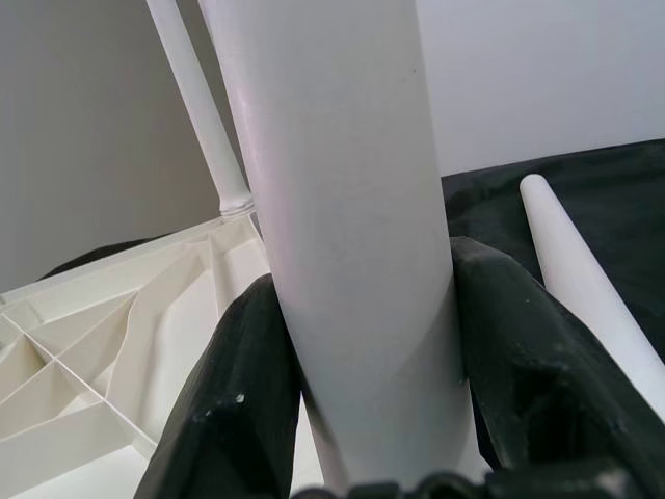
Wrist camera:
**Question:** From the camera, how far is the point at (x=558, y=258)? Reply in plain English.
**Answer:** The estimated depth of the point at (x=558, y=258) from the camera is 320 mm.

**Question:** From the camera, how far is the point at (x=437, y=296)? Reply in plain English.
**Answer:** The estimated depth of the point at (x=437, y=296) from the camera is 74 mm.

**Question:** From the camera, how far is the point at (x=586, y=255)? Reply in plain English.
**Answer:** The estimated depth of the point at (x=586, y=255) from the camera is 314 mm.

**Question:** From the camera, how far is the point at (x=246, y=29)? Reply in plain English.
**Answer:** The estimated depth of the point at (x=246, y=29) from the camera is 64 mm.

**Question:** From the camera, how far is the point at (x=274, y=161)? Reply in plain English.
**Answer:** The estimated depth of the point at (x=274, y=161) from the camera is 69 mm.

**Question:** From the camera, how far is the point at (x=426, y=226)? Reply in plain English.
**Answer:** The estimated depth of the point at (x=426, y=226) from the camera is 72 mm.

